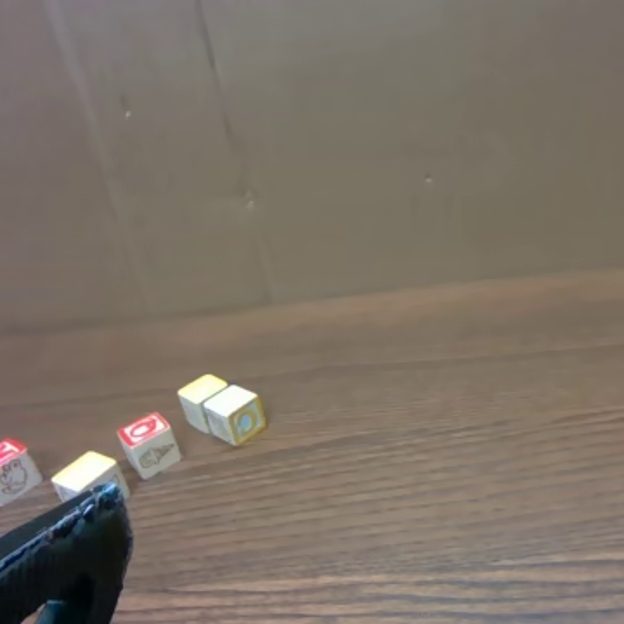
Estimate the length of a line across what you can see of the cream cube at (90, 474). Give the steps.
True size ~ 4.3 cm
Opposite edges: (52, 477), (121, 473)
Apparent size = sqrt((121 - 52)**2 + (477 - 473)**2) = 69 px
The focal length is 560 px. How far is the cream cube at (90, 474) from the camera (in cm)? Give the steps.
Depth = focal length * true size / apparent size = 560 * 4.3 / 69 = 34.9 cm
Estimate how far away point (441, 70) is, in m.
0.542
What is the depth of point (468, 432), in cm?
39.8
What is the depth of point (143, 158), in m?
0.584
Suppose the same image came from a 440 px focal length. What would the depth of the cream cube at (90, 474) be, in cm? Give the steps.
Depth = focal length * true size / apparent size = 440 * 4.3 / 69 = 27.4 cm
